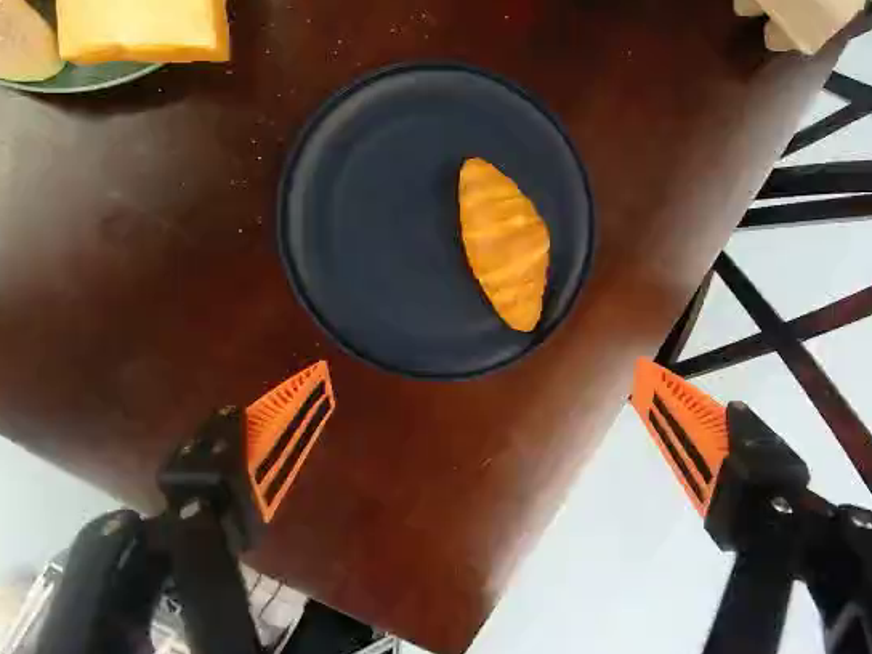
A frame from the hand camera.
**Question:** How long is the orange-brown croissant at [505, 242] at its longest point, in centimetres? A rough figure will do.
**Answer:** 12 centimetres

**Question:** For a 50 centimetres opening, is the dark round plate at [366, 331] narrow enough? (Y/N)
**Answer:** Y

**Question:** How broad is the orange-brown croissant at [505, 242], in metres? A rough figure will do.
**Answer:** 0.07 metres

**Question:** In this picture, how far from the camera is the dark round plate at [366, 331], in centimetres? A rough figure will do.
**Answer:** 32 centimetres

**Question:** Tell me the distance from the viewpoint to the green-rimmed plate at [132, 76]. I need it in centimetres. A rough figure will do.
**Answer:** 27 centimetres

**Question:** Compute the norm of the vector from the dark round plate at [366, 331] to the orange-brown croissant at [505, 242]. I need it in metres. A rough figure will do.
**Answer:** 0.14 metres

